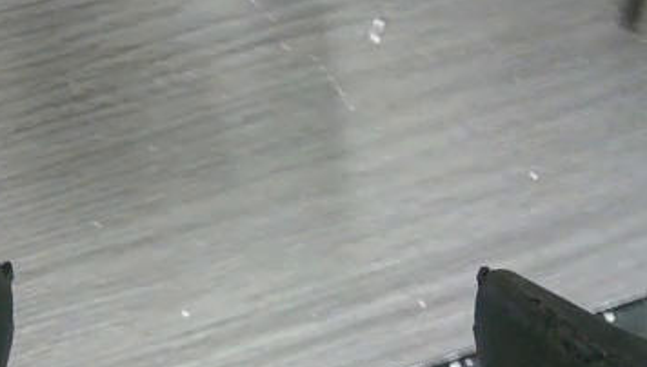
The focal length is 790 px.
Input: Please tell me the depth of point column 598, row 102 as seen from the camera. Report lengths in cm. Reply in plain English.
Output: About 24.8 cm from the camera.
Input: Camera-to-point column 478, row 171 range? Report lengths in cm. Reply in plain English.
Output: Approximately 24.4 cm.
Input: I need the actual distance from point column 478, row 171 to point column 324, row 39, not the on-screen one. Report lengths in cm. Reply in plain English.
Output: 6.6 cm
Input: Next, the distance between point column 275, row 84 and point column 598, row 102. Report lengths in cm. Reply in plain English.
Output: Estimated: 10.3 cm.
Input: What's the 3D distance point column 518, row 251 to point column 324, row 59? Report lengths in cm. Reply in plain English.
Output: My estimate is 9.4 cm.
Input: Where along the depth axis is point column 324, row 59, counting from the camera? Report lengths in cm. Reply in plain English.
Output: 21.6 cm or so.
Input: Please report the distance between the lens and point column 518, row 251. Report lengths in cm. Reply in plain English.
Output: Somewhere near 25.9 cm.
